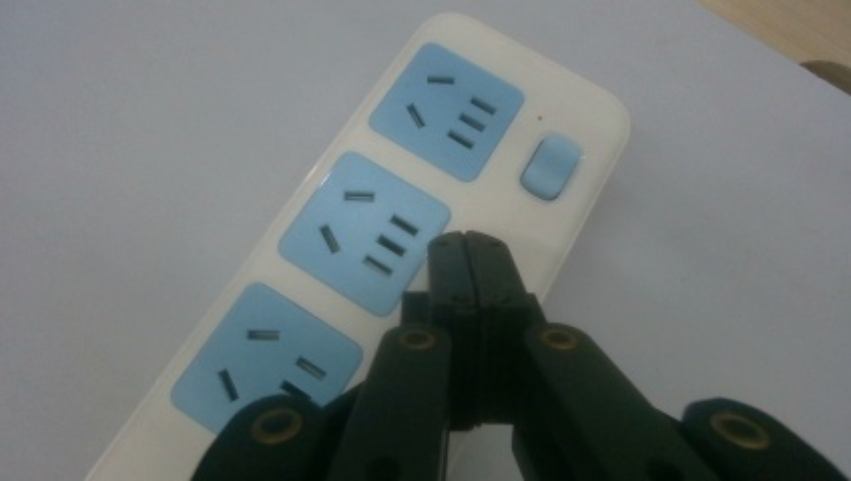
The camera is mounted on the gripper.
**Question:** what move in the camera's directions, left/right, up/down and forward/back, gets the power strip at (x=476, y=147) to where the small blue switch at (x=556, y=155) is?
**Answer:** 2.3 cm right, 0.2 cm down, 0.1 cm back

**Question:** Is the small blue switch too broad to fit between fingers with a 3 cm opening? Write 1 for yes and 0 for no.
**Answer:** 0

